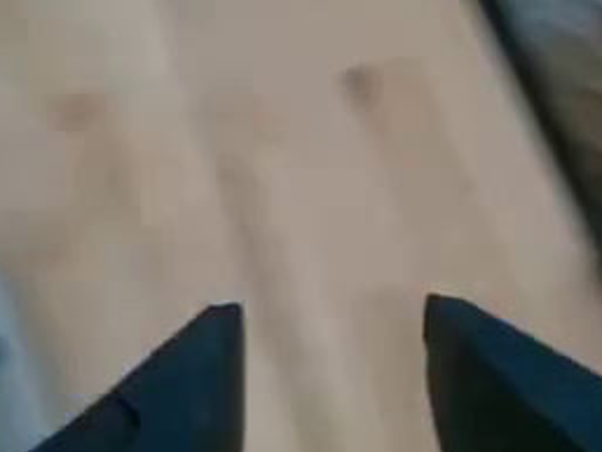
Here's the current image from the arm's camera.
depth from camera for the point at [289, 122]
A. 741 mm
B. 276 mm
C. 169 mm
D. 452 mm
D
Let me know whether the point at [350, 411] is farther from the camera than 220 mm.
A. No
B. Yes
B
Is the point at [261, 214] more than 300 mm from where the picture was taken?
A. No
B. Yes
B
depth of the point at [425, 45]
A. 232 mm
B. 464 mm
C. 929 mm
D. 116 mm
B
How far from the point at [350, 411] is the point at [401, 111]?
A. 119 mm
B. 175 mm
B
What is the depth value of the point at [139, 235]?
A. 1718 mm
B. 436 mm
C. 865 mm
B
